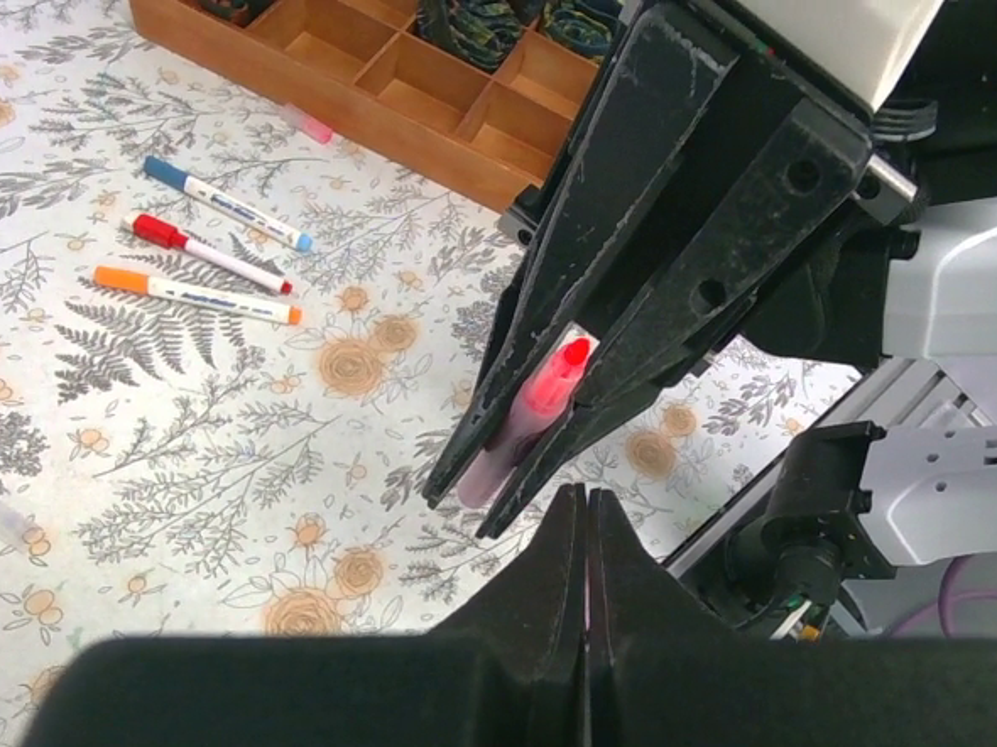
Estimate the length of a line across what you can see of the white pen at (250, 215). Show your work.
Actual span: about 12.6 cm
Edge pixels: (144, 161), (309, 246)
Span in pixels = sqrt((309 - 144)^2 + (246 - 161)^2) = 186 px
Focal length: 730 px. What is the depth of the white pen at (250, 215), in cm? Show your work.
Depth = focal length * actual span / span in pixels = 730 * 12.6 / 186 = 49.5 cm
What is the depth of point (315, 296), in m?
0.506
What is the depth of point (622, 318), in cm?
17.5
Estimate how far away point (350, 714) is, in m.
0.032
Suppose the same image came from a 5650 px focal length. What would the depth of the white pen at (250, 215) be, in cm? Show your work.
Depth = focal length * actual span / span in pixels = 5650 * 12.6 / 186 = 382.7 cm
